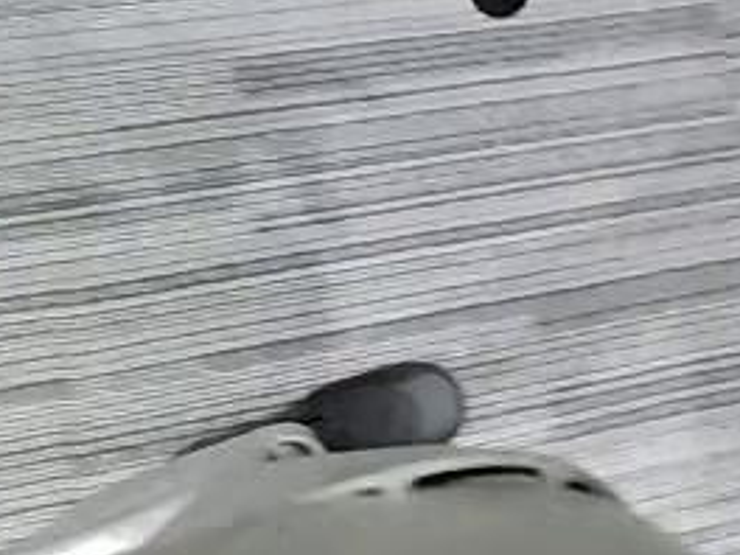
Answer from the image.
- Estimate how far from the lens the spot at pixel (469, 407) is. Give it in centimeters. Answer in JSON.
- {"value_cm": 56.5}
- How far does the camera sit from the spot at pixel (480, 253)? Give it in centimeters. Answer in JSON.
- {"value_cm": 56.6}
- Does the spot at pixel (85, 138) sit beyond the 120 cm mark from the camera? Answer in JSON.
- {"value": false}
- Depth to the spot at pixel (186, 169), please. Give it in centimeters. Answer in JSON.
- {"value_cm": 57.6}
